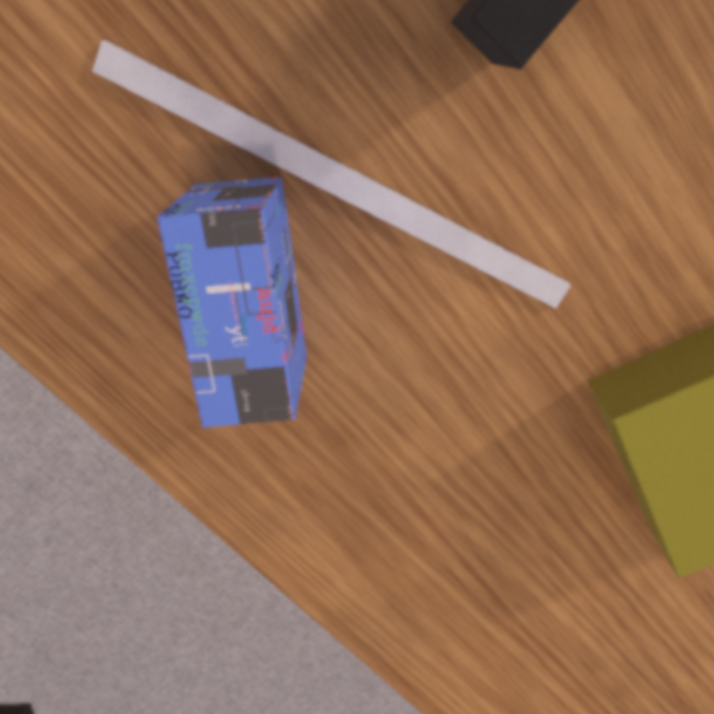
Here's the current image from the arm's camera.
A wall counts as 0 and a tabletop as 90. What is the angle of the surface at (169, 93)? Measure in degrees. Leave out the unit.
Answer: 90
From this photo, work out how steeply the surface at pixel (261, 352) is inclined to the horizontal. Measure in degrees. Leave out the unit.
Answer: 0
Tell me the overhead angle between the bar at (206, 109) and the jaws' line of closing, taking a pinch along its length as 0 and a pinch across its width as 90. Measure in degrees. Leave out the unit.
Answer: 28
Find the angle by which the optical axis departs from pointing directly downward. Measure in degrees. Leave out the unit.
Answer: 23
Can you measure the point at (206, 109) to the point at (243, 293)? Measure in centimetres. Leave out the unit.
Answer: 9
